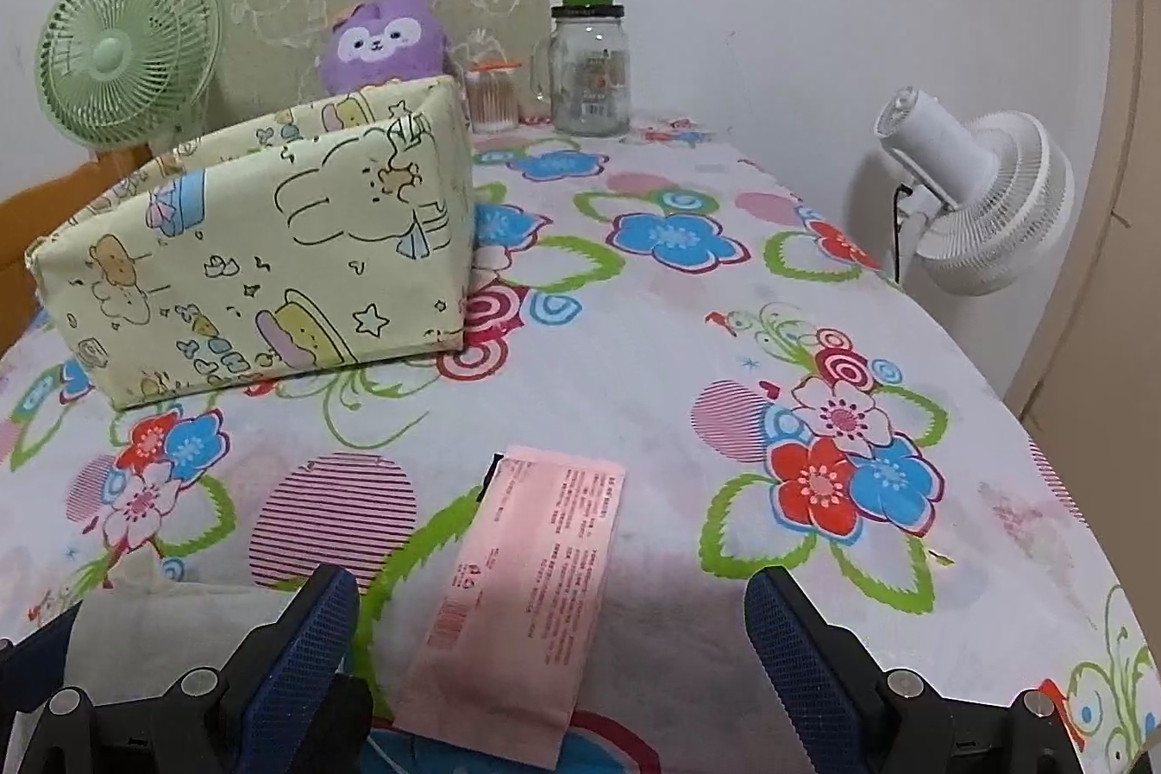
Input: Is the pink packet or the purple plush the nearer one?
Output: The pink packet
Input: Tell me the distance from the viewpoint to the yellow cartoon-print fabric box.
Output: 16.4 centimetres
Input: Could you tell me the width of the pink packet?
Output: 3.7 centimetres
